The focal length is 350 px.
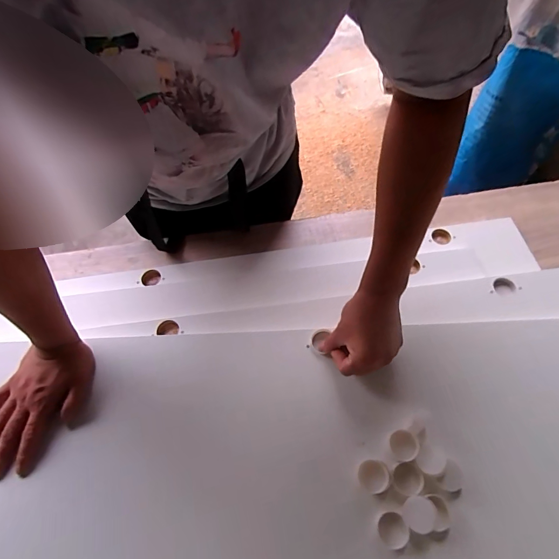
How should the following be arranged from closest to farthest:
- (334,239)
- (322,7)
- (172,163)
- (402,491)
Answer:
(322,7), (172,163), (402,491), (334,239)

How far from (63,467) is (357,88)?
2.294 meters

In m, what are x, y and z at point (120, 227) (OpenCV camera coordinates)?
(-0.762, -0.249, 1.665)

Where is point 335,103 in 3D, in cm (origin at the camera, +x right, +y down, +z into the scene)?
(33.4, -103.9, 206.4)

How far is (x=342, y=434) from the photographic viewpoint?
486mm

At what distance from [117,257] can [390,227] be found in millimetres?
542

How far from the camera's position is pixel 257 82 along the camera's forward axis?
307 mm

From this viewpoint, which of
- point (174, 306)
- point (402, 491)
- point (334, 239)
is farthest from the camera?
point (334, 239)

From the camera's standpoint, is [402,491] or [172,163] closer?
[172,163]

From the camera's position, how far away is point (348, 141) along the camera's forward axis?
6.228 ft

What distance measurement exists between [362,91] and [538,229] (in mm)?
1801

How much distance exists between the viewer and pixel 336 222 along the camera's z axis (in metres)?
0.724

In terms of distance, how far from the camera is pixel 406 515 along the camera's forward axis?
1.361 ft

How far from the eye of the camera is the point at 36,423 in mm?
464

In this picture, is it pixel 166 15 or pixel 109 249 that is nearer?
pixel 166 15

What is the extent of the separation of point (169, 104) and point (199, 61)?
0.249 ft

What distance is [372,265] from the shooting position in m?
0.451

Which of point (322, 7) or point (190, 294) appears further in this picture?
point (190, 294)

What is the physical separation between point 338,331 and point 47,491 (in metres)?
0.881

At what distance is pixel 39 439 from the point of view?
1.517ft

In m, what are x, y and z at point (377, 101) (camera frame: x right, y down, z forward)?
(0.584, -1.060, 2.080)

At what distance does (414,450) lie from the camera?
434 mm

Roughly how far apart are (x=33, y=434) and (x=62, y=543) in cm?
57.5
